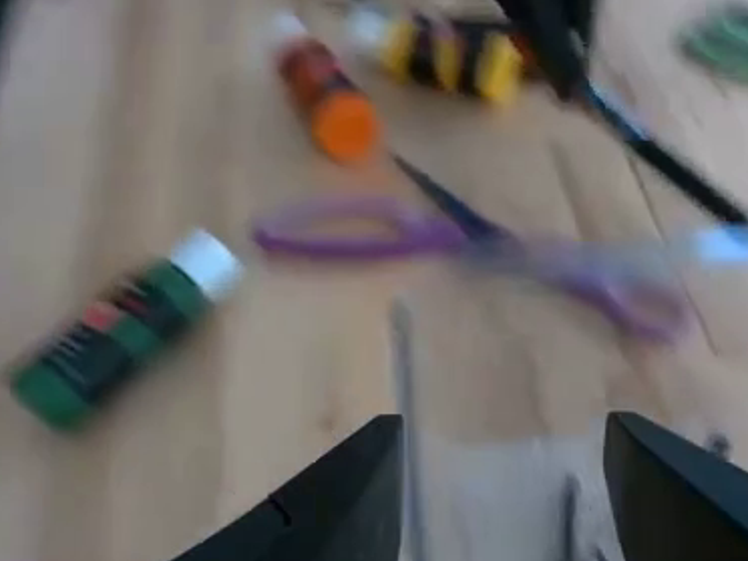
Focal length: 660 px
Which side of the yellow paint bottle near (445, 57) needs a block so the green paint bottle near (135, 320) can't slide sideways into it, right or left, from the camera's view?

Left.

If sunlight bounced off a mirror at the yellow paint bottle near (445, 57) and landed on the green paint bottle near (135, 320), which way in the frame would the reflected light travel, right or left?

Left.

If the picture were mirrored top-to-bottom, would the yellow paint bottle near (445, 57) then sit nearer the top edge than the green paint bottle near (135, 320)?

No.

If you pan a magnifier upward starting at the photo's bottom edge, which of the green paint bottle near (135, 320) or the yellow paint bottle near (445, 57) does it pass over first?

The green paint bottle.

